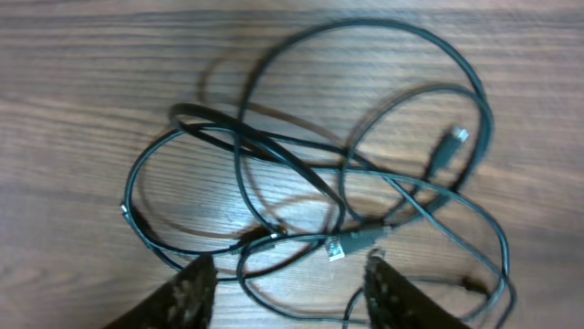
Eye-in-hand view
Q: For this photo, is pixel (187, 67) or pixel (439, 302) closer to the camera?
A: Should be pixel (187, 67).
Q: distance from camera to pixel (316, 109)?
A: The camera is 7.8 inches from pixel (316, 109).
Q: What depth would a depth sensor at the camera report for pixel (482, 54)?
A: Maybe 7.2 inches.
